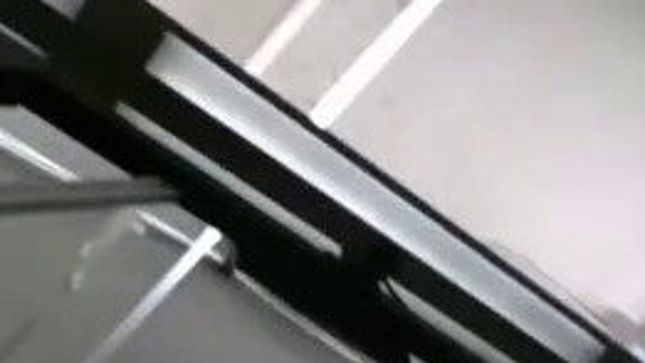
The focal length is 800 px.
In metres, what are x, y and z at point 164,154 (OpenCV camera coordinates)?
(-0.148, -0.025, 0.742)

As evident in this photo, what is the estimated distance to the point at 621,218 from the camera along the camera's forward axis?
6.287ft

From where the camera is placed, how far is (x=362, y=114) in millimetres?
1737

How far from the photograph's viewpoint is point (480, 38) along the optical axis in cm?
168.5

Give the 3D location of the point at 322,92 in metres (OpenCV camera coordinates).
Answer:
(-0.008, -0.179, 1.709)

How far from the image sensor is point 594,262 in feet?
6.475

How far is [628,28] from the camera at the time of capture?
1.702 m

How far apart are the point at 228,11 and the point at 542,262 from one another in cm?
93.7

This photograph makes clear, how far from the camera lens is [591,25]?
5.555 ft

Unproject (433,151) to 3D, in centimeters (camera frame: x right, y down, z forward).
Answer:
(22.8, -5.7, 179.2)

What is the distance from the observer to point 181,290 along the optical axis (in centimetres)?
204.9

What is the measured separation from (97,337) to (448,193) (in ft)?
3.323

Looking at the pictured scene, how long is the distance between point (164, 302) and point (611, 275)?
3.584 feet

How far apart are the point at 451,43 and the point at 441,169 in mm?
278

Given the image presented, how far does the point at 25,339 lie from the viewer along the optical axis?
211.5 centimetres

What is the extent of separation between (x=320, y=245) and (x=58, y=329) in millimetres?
1521

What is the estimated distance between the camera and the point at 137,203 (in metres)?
0.691
